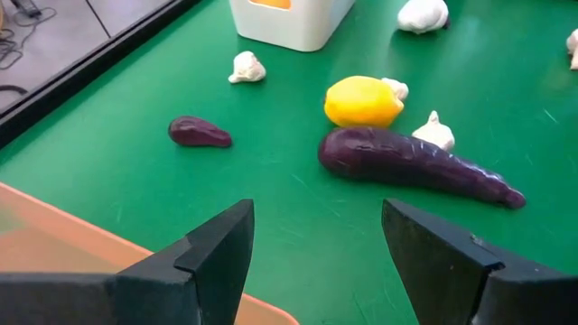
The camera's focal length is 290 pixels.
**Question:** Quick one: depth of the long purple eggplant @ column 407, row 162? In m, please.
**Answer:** About 0.230 meters

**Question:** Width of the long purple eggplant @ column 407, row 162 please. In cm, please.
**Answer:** About 3.8 centimeters

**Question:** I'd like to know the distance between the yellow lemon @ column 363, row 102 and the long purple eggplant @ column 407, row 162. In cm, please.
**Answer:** About 6.9 centimeters

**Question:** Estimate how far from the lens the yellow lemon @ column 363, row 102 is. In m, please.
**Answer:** About 0.262 meters

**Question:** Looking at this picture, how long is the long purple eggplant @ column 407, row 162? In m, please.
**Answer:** About 0.150 meters

